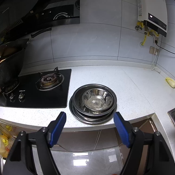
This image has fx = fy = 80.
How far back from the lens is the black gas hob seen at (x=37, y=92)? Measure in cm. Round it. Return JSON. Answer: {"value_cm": 44}
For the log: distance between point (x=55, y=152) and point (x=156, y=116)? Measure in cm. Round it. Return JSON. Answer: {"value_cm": 112}
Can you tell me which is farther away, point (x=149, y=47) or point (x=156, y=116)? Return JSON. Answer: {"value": "point (x=149, y=47)"}
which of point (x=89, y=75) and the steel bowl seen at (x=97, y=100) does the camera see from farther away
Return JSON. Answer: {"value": "point (x=89, y=75)"}
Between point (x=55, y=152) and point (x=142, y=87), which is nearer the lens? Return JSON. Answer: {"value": "point (x=142, y=87)"}
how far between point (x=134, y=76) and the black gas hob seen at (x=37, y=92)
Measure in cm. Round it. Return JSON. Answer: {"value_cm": 74}
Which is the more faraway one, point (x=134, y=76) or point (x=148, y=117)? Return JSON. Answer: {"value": "point (x=134, y=76)"}
